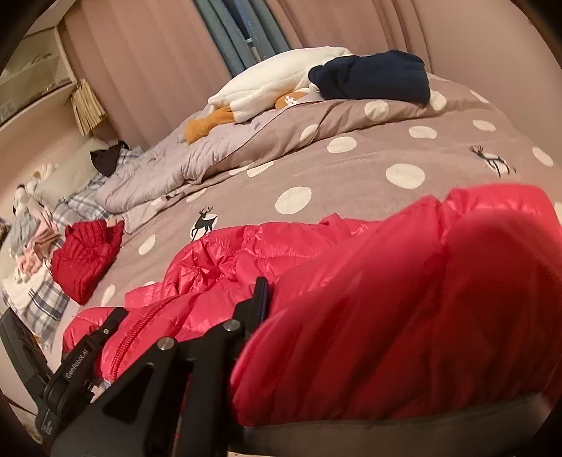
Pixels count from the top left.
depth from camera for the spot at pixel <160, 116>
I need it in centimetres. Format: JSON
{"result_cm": 117.7}
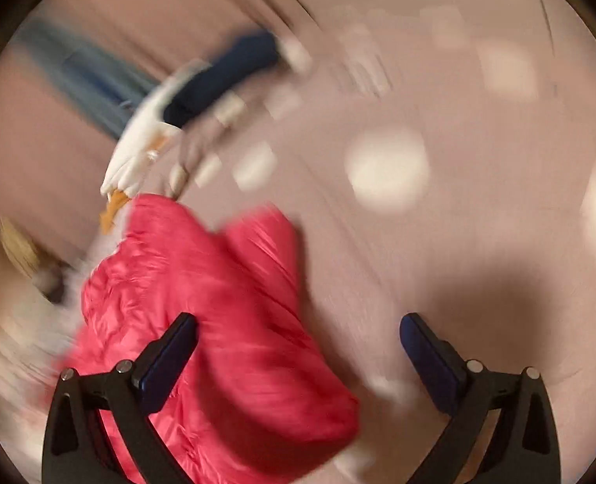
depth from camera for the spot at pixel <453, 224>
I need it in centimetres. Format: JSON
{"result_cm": 13.1}
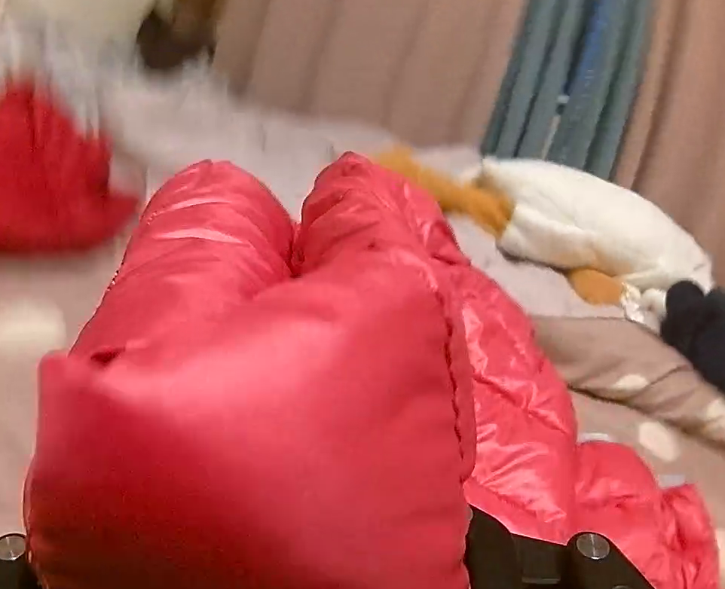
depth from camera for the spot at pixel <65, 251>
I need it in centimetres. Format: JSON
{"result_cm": 41.4}
